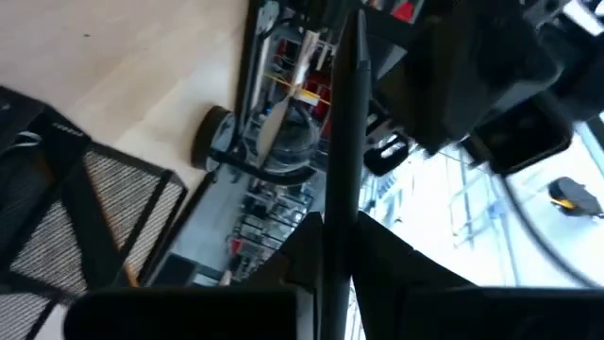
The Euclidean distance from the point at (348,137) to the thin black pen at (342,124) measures 4 mm.
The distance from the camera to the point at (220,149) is 597 mm.
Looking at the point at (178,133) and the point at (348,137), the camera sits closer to the point at (348,137).
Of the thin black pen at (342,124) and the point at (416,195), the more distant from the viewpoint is the point at (416,195).
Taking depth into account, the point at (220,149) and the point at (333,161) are 541 mm apart.
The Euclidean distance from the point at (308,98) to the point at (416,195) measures 1638 mm.
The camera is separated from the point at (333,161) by 85 mm.
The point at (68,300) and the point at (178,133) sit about 281 mm from each other.
